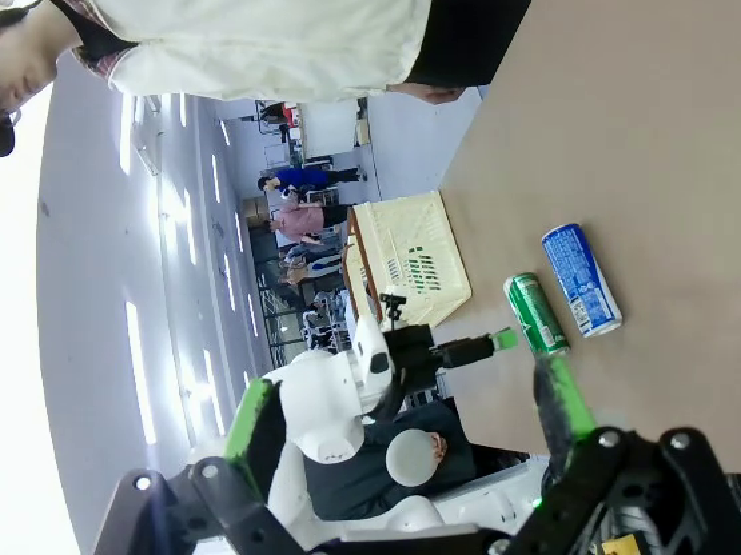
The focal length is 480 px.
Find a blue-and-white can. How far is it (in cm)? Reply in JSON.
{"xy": [582, 278], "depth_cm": 53.6}
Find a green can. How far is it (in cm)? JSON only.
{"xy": [537, 312], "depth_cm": 68.0}
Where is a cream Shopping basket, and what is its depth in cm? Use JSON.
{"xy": [414, 264], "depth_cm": 99.0}
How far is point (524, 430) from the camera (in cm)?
86.4
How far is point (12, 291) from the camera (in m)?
1.794
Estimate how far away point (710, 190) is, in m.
0.367
